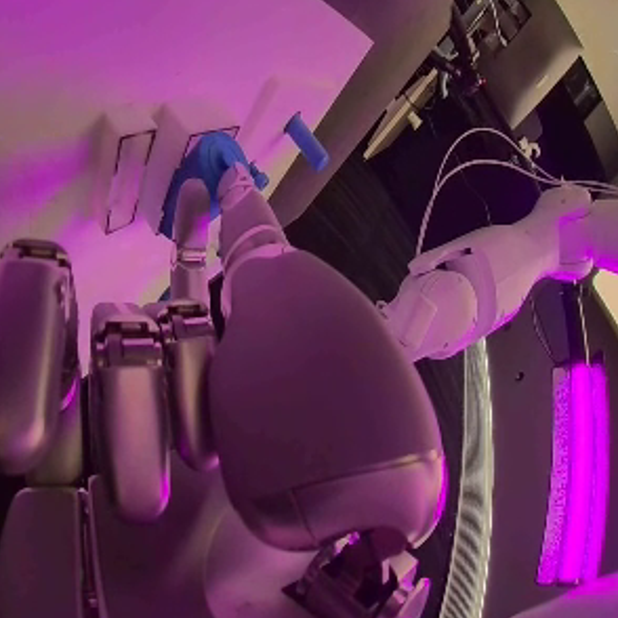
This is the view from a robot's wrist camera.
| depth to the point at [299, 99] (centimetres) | 20.7 |
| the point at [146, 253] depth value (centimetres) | 19.4 |
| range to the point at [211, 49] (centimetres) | 10.0 |
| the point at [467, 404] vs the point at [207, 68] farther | point at [467, 404] |
